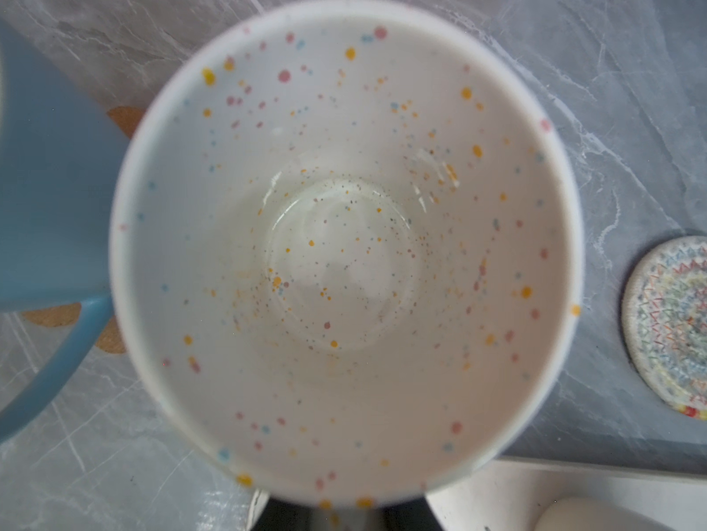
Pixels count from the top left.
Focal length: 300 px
Quick one: how much further out is point (152,83) than the light blue mug located at (37,184)? I need it in cm.
Answer:
10.6 centimetres
So how far is the light blue mug located at (37,184) from point (175,511)? I need it in cm.
Answer:
16.2 centimetres
Which sits in front relative to the camera, point (139,404) or point (676,464)?
Answer:
point (139,404)
Which one is more in the foreground, point (26,197) or point (175,511)?
Answer:
point (26,197)
Straight-line distance, point (26,197) to point (152,83)? I need it in cm.
Answer:
14.6 centimetres
What's the depth to point (51,452)? I need it in cm.
Answer:
15.1 centimetres
